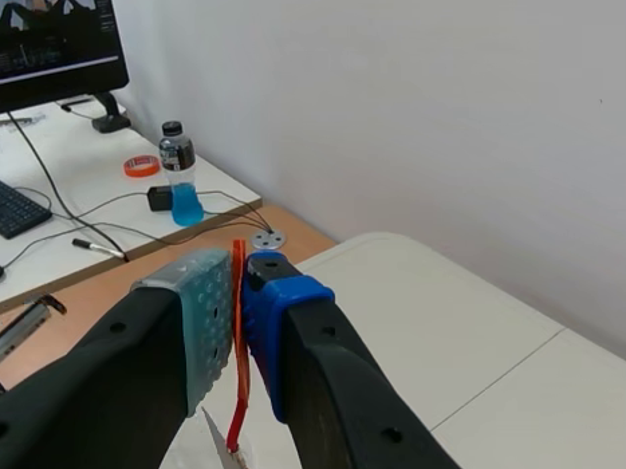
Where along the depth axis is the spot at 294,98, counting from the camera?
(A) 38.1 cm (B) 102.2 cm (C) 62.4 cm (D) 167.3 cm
B

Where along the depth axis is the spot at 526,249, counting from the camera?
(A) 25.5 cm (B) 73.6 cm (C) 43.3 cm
B

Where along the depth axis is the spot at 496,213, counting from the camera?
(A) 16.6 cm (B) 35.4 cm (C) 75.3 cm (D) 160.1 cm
C

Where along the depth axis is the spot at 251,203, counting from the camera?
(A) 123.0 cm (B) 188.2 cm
A

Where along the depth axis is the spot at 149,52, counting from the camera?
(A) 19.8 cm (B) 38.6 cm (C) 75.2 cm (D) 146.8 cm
D

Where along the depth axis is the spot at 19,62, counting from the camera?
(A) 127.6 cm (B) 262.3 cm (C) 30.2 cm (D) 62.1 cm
A

